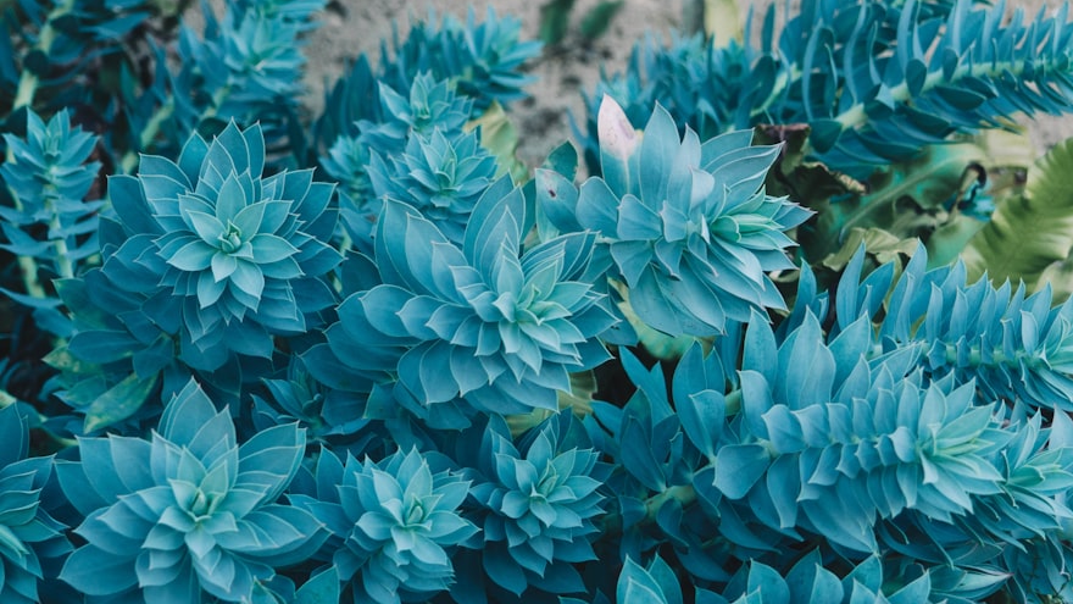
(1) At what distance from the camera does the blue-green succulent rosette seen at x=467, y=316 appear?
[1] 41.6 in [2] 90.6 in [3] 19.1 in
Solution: 3
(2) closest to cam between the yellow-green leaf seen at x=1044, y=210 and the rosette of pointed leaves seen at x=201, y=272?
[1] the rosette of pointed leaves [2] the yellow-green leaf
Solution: 1
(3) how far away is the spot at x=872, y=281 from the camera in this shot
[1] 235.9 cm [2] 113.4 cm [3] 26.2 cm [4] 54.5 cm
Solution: 4
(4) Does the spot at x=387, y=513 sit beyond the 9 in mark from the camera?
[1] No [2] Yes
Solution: 2
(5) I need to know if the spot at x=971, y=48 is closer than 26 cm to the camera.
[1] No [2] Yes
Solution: 1
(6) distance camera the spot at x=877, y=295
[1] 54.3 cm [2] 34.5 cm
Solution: 1
